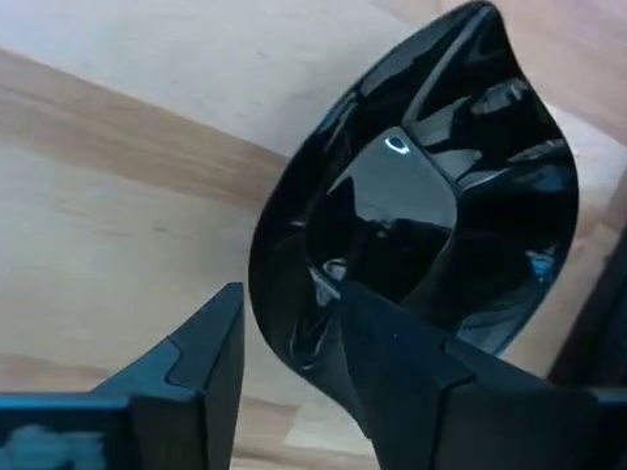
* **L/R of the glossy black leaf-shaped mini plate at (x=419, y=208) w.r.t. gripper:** right
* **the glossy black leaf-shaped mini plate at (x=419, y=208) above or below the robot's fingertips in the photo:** above
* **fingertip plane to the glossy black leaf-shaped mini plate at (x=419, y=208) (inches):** 0.3
